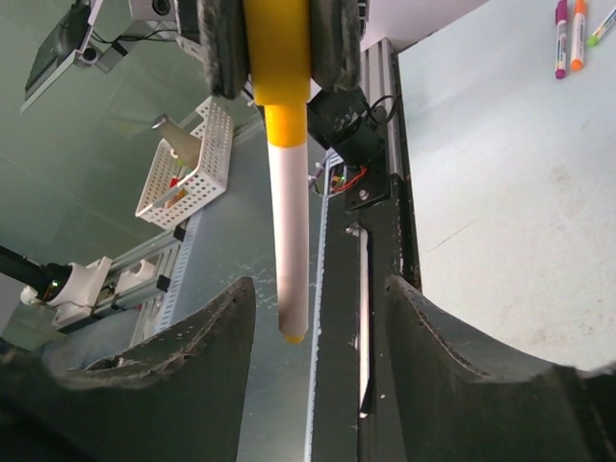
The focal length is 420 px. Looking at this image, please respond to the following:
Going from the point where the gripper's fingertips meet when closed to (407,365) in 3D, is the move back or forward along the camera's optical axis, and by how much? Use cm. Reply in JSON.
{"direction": "back", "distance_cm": 4.5}

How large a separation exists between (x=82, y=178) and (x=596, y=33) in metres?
1.446

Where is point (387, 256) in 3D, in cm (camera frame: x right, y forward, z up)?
(9.9, 51.4, -3.2)

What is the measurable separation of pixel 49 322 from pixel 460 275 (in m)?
1.050

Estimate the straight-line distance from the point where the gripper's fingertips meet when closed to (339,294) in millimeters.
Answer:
385

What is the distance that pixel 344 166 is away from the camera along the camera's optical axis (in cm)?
66.1

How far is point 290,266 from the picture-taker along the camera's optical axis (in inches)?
4.37

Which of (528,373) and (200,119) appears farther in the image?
(200,119)

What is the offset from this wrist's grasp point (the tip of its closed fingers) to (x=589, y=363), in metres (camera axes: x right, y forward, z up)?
(0.222, 0.173, -0.088)

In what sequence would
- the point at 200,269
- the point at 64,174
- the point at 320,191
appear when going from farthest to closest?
1. the point at 64,174
2. the point at 200,269
3. the point at 320,191

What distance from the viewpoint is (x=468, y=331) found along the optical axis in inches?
3.56

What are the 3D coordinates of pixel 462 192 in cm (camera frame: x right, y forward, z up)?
(18.6, 49.3, 4.7)

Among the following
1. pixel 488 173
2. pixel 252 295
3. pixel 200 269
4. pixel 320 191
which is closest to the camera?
pixel 252 295

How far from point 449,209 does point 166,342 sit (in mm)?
453

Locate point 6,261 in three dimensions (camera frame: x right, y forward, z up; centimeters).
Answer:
(-66.0, 91.9, -6.7)

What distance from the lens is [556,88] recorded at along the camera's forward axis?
0.482 meters

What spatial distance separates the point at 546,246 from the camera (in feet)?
1.290

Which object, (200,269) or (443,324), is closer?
(443,324)

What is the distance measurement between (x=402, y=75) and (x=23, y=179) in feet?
4.289

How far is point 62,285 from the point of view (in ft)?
3.118

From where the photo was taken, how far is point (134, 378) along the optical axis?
62 mm

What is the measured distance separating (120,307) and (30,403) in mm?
951

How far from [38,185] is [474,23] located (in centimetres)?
141.1

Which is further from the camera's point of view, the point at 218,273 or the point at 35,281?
the point at 35,281

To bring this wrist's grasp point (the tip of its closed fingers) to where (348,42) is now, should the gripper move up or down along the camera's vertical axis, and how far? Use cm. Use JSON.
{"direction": "up", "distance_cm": 4.9}

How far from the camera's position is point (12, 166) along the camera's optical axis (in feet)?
4.436

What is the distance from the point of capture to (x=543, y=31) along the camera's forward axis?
54.5 centimetres
